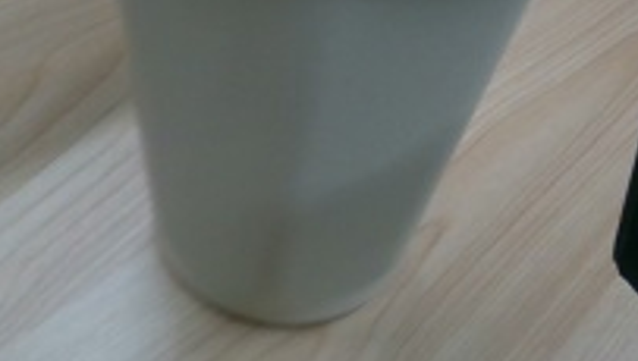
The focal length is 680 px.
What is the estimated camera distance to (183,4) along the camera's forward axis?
0.097m

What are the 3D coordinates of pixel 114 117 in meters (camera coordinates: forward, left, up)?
(0.212, 0.065, 0.020)

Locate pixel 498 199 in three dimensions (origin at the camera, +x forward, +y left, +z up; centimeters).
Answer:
(21.1, -5.2, -0.5)

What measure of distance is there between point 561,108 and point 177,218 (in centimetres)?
14.7

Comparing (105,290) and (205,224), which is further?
(105,290)

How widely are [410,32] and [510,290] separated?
109 mm

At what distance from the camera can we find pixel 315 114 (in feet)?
0.367

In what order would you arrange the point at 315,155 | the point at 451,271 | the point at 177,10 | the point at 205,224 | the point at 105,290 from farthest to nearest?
the point at 451,271 > the point at 105,290 > the point at 205,224 > the point at 315,155 > the point at 177,10

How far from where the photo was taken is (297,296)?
6.34 inches

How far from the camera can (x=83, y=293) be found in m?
0.170

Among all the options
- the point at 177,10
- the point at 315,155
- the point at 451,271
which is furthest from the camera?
the point at 451,271

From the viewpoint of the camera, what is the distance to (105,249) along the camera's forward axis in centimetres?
17.9

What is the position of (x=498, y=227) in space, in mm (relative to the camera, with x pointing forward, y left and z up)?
(204, -50, -13)

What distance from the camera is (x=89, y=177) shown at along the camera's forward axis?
19.5 cm

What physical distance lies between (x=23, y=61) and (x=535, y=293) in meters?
0.177

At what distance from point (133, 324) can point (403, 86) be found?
0.095 m

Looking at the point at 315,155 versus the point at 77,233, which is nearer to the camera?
the point at 315,155

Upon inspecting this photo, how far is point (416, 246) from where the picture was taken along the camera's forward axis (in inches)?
7.70

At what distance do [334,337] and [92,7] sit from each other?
0.506ft

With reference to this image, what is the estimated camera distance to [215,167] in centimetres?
12.8

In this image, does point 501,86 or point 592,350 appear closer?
point 592,350

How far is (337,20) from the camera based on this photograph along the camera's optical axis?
0.096 metres
